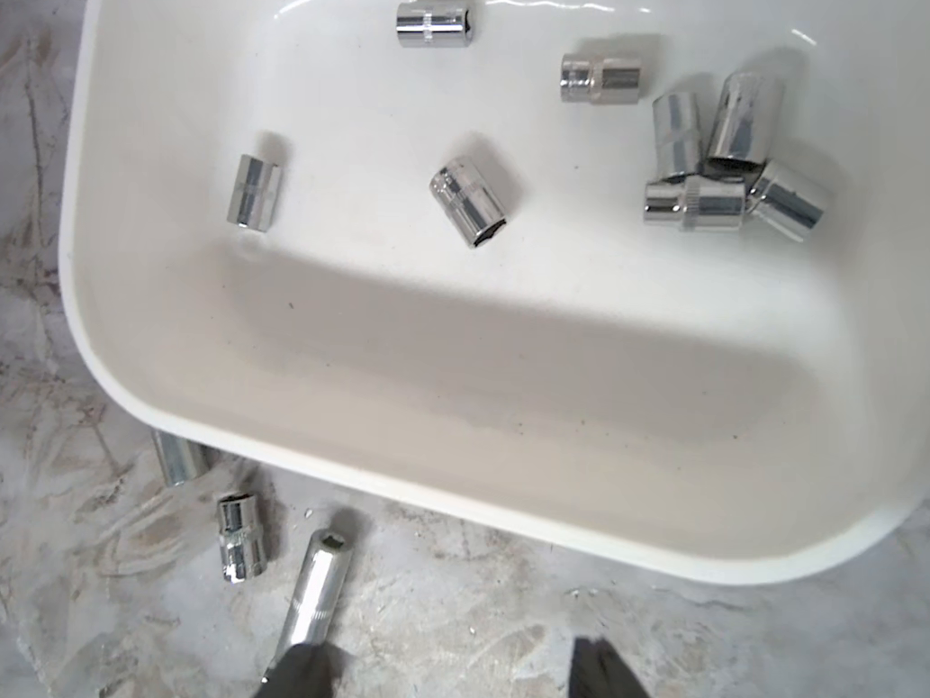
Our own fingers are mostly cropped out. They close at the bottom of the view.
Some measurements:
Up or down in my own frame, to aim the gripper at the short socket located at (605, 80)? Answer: up
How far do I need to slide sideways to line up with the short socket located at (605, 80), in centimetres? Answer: right 5.0
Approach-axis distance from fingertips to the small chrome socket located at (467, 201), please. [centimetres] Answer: 14.2
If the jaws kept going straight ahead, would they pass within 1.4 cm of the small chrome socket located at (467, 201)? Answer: no
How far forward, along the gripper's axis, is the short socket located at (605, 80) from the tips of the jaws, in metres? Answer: 0.156
